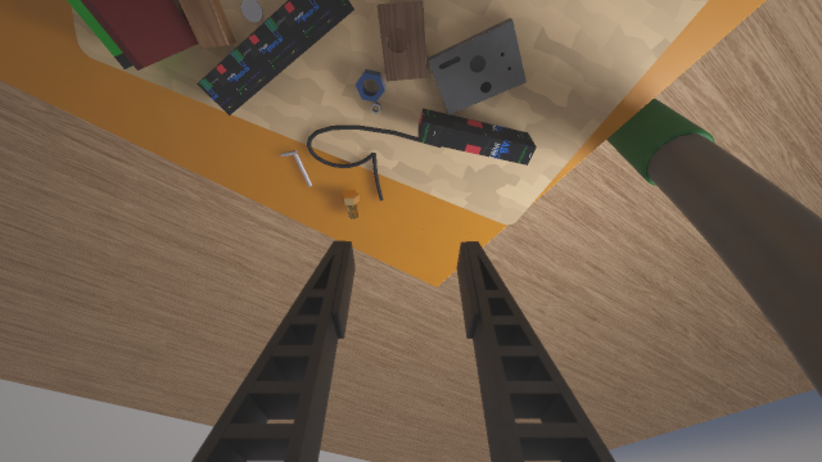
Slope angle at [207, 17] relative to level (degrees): 0 degrees
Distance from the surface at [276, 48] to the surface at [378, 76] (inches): 5 inches
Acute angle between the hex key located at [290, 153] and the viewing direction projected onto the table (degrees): 13 degrees
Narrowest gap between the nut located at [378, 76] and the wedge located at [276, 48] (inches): 2 inches
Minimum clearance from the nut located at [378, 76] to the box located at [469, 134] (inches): 2 inches
